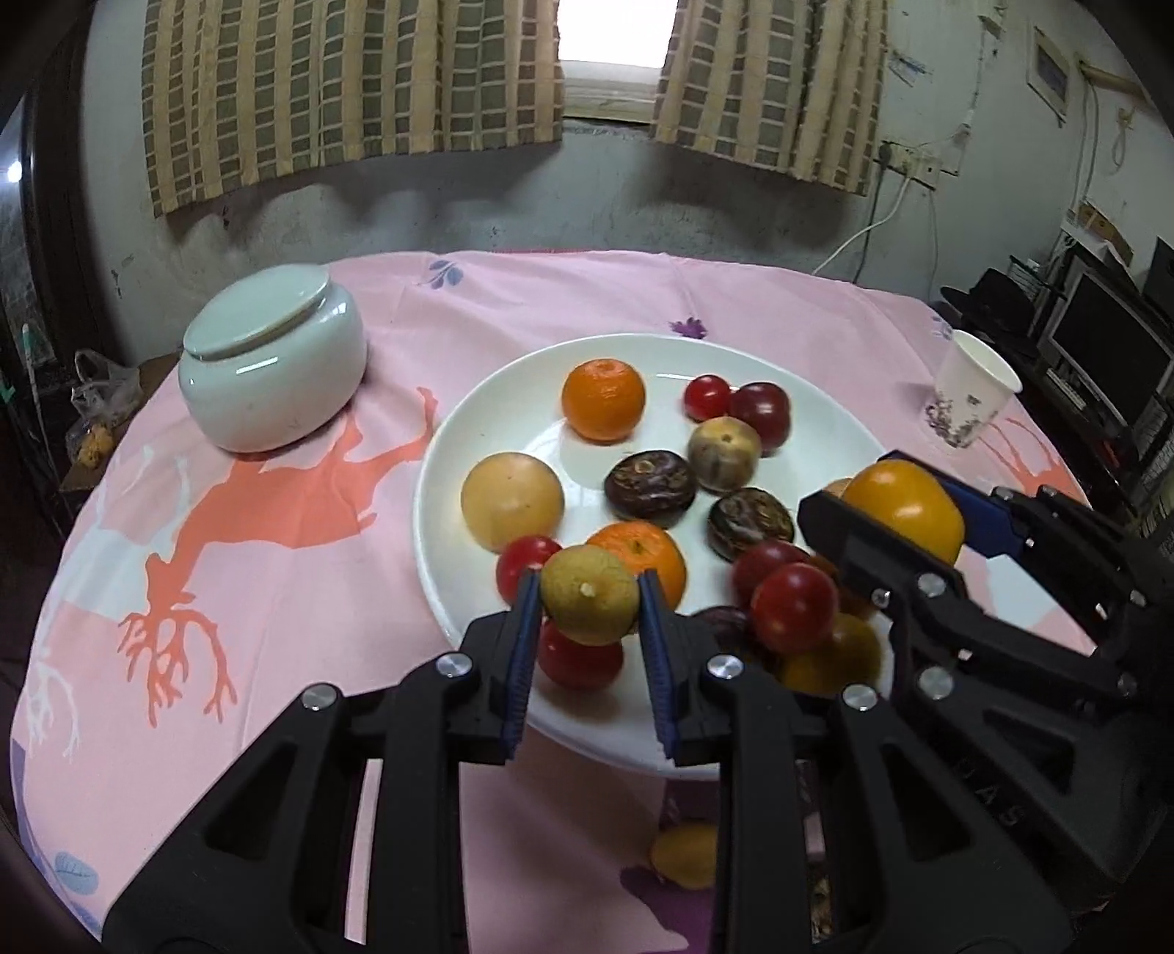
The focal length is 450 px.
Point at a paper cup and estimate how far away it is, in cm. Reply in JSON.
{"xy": [960, 405], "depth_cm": 25.2}
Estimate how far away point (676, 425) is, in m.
0.266
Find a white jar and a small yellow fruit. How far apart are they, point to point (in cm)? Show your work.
White jar: at (275, 356), depth: about 20.1 cm
Small yellow fruit: at (588, 588), depth: about 10.6 cm
Gap in the image plane: about 19.4 cm
Depth gap = 20.1 - 10.6 = 9.5 cm
Distance = sqrt(gap in the image plane^2 + depth gap^2) = sqrt(19.4^2 + 9.5^2) = 21.6 cm
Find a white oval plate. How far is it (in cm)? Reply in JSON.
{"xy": [511, 412], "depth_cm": 24.5}
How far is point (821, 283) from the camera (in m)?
0.445
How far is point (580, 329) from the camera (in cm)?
32.8
